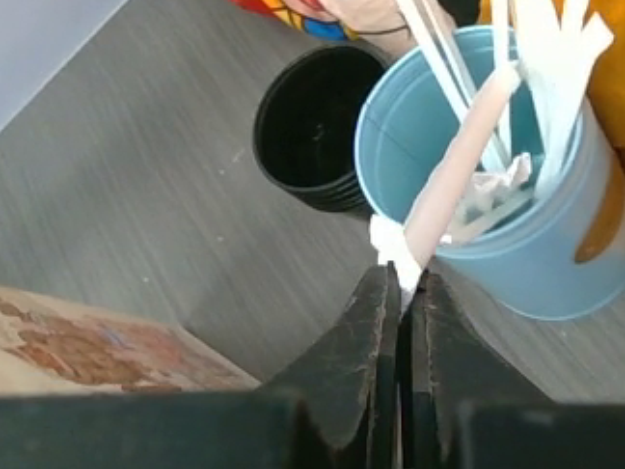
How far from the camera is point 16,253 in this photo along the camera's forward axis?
711 mm

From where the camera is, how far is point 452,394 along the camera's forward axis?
0.08m

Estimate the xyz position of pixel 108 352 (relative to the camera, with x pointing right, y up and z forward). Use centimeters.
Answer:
(-11.0, -6.4, 43.9)

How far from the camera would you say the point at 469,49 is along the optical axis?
334 millimetres

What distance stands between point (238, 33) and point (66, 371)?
1.164ft

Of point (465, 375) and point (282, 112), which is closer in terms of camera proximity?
point (465, 375)

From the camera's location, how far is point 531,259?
1.084ft

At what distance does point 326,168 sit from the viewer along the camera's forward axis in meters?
0.47

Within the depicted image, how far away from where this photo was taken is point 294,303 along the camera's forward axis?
0.53 metres

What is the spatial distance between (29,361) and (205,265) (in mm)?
220

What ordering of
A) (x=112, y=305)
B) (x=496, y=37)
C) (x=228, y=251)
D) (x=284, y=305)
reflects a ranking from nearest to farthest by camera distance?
(x=496, y=37) < (x=284, y=305) < (x=228, y=251) < (x=112, y=305)

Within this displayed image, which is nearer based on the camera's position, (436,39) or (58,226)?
(436,39)

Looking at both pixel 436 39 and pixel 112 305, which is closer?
pixel 436 39

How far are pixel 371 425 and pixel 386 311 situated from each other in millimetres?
44

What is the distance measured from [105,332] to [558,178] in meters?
0.29

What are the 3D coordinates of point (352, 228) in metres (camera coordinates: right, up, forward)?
(0.028, 0.004, 0.526)

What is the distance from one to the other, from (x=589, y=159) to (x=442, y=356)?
0.770ft

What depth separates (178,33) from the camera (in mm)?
688

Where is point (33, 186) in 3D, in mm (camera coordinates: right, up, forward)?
(-251, 45, 729)

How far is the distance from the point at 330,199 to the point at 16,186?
0.44 m

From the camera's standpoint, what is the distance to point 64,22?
2.676ft

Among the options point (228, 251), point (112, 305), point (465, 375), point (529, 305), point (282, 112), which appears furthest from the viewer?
point (112, 305)

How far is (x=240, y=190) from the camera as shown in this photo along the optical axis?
59.2 cm
